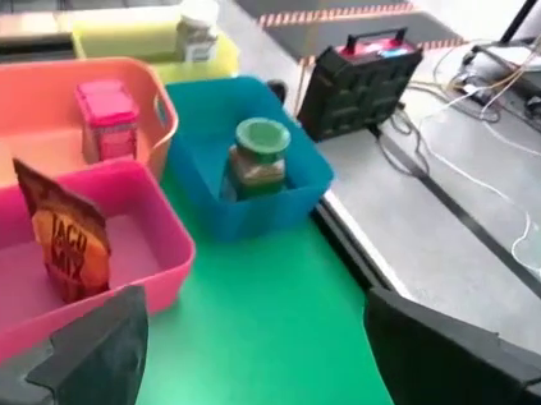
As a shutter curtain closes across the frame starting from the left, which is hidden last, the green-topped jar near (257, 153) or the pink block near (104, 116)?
the green-topped jar
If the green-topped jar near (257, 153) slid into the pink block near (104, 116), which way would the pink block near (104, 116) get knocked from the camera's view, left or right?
left
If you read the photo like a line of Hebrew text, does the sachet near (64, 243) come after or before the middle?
after
